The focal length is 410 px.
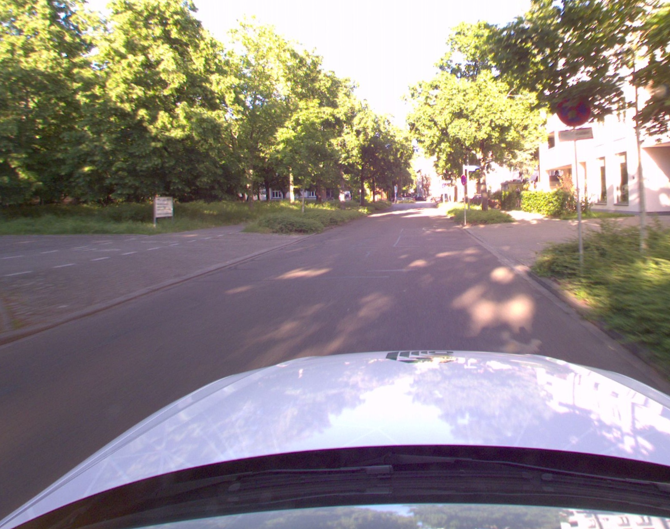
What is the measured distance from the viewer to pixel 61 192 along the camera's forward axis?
24.0 meters

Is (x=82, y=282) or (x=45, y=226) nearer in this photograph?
(x=82, y=282)

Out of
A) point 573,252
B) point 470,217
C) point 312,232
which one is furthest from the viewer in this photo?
point 470,217

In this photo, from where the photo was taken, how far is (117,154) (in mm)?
19012

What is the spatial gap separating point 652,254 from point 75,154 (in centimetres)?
2285

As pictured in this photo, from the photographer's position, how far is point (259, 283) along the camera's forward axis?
840 cm

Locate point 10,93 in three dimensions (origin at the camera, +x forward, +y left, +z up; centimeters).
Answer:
(2215, 1525, 830)

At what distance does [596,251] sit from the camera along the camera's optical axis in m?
6.32

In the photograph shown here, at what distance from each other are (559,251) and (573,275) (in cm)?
122

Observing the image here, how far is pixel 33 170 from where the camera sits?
75.3 ft

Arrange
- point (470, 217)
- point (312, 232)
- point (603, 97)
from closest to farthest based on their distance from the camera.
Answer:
point (603, 97), point (312, 232), point (470, 217)

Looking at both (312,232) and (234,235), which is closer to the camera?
(234,235)

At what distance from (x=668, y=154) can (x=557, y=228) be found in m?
8.82

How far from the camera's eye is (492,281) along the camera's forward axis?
23.3 feet

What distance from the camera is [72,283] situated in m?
8.78

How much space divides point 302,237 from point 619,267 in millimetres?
13756

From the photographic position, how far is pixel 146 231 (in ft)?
60.2

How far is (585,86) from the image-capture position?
196 inches

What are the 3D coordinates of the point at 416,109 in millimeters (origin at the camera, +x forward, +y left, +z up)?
(21002, -4436, 8262)

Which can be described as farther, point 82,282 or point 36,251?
point 36,251

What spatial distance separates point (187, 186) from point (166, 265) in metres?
12.1

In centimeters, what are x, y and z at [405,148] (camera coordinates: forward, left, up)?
(4701, -856, 1359)

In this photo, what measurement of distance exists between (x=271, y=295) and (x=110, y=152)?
16120mm
